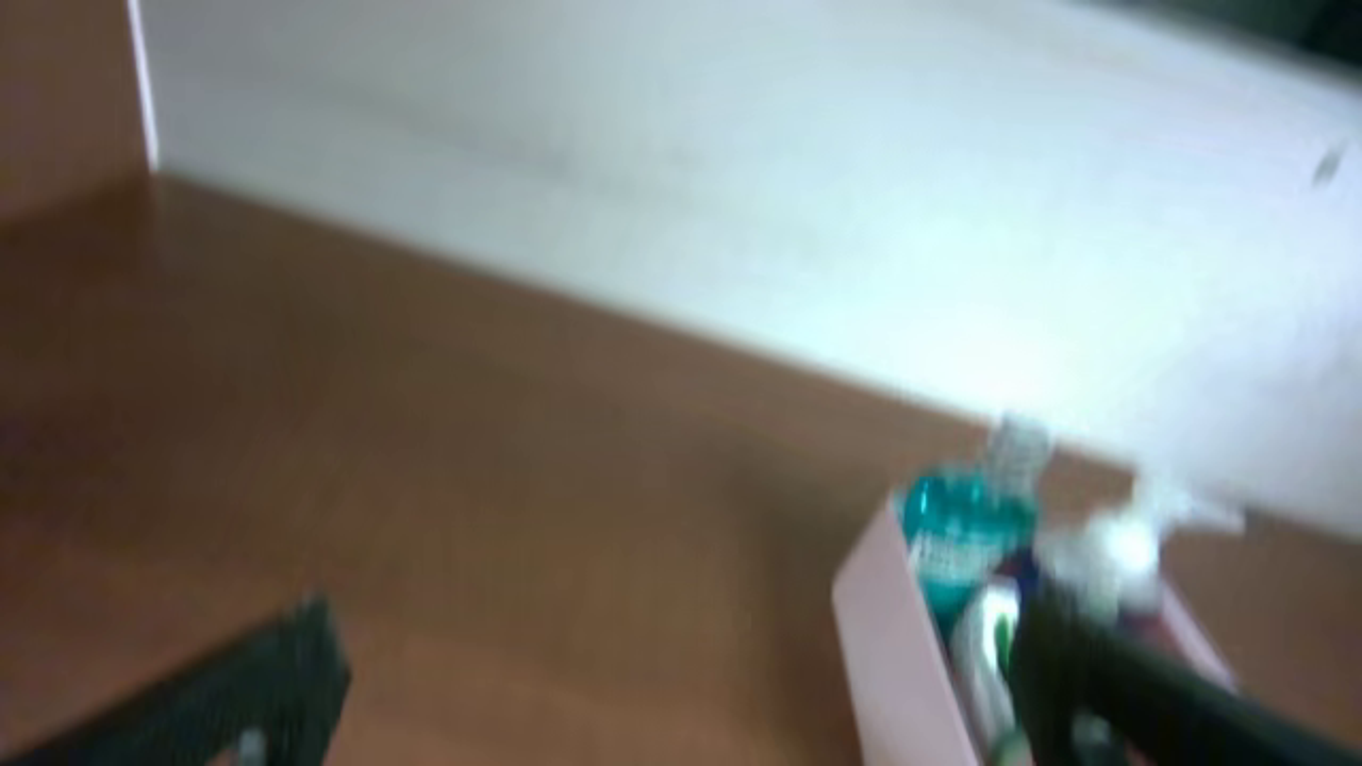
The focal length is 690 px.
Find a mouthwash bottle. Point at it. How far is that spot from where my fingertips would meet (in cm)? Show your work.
Where the fingertips would meet: at (676, 629), depth ~ 9.5 cm
Mouthwash bottle: at (971, 509), depth ~ 39.2 cm
Ahead = object depth - fingertip depth = 39.2 - 9.5 = 29.7 cm
Right of the fingertips ~ 16.5 cm
Down from the fingertips ~ 3.7 cm
Distance = sqrt(ahead**2 + right**2 + down**2) = sqrt(29.7**2 + 16.5**2 + 3.7**2) = 34.2 cm
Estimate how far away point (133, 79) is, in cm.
62.7
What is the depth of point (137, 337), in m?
0.489
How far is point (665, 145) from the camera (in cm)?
63.7
